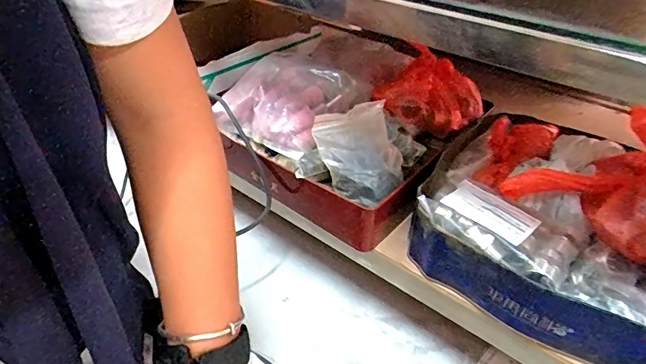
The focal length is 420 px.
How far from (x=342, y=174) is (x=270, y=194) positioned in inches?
3.87

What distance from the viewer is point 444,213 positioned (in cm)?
35.7

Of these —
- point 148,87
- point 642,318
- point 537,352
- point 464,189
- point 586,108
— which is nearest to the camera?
point 148,87

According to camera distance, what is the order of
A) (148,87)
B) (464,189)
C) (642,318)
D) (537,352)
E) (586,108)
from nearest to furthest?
(148,87) < (642,318) < (537,352) < (464,189) < (586,108)

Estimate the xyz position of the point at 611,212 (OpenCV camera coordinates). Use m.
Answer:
(0.230, 0.025, 0.340)

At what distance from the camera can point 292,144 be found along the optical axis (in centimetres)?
43.0

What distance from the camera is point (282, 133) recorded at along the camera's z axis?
441 mm

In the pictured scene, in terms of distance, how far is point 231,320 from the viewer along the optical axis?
27.8 centimetres

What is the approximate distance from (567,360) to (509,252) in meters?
0.094

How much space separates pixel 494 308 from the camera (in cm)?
34.7

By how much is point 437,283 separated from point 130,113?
0.928 feet

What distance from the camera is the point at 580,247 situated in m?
0.342

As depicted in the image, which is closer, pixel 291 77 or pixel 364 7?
pixel 364 7

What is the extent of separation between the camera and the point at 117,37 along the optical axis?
19.7 cm

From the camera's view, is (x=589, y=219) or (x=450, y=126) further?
(x=450, y=126)

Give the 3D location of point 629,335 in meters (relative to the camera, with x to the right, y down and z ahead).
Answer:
(0.210, 0.105, 0.291)

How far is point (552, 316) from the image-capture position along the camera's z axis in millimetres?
315

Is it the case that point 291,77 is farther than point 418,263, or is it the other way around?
point 291,77

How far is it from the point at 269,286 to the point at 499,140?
31.2 cm

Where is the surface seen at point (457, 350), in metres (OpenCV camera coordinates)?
(0.142, 0.178, 0.449)

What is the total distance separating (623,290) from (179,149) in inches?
12.63

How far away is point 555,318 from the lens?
1.032 ft

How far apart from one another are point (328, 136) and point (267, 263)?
21.1cm
